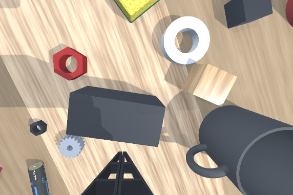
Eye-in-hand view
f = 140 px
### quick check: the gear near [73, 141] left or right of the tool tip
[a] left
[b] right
a

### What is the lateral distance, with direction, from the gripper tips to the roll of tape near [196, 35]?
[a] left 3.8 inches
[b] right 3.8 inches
b

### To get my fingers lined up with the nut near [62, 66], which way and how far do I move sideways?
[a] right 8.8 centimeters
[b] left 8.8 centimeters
b

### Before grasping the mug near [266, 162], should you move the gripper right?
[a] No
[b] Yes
b

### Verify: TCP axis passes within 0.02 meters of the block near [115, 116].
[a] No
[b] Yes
a

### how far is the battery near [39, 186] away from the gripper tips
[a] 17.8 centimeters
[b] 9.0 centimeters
a

